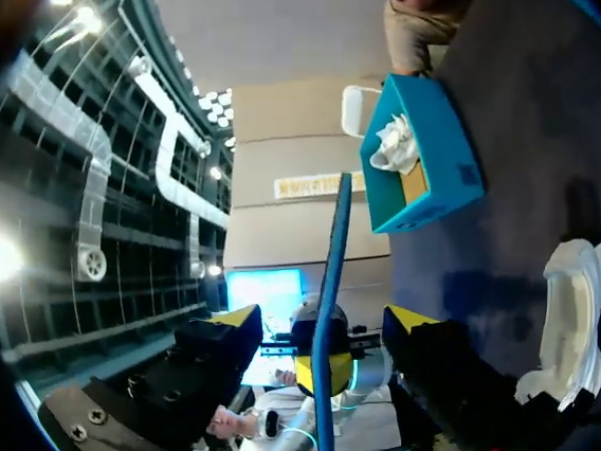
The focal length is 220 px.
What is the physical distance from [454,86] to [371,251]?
1.753 metres

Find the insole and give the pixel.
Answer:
(334, 272)

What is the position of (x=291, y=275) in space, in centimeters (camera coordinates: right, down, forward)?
(-7.8, 41.7, 182.6)

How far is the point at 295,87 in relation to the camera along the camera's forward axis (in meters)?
1.774

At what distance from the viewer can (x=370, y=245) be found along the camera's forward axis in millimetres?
1989

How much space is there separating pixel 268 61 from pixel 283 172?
4.083 feet

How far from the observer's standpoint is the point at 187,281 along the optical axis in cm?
623.1

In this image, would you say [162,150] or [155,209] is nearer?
[162,150]

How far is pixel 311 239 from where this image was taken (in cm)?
204.5

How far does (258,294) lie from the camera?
1.781 meters

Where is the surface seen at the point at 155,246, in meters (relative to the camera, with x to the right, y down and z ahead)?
(-3.970, 0.549, 5.107)

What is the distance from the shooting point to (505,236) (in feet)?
0.883

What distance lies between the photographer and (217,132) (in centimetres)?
646.3

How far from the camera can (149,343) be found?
13.808 ft

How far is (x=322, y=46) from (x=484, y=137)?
133.5 cm

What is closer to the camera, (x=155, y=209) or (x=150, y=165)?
(x=150, y=165)

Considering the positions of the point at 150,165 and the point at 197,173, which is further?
the point at 197,173

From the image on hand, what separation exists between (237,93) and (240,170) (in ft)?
2.824
